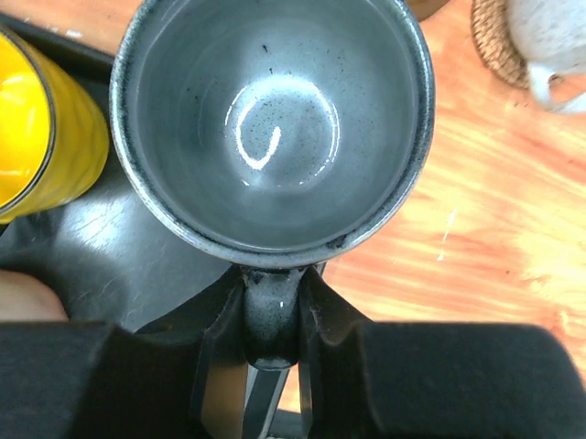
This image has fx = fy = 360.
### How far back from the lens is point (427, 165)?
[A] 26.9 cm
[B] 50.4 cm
[A] 26.9 cm

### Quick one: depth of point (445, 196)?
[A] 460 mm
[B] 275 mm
[B] 275 mm

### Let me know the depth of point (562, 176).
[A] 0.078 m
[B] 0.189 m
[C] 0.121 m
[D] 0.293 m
[D] 0.293 m

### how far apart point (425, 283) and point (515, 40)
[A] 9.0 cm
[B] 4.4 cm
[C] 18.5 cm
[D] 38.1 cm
[C] 18.5 cm

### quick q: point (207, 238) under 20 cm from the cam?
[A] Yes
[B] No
[A] Yes

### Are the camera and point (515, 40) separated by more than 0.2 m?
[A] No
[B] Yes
[B] Yes

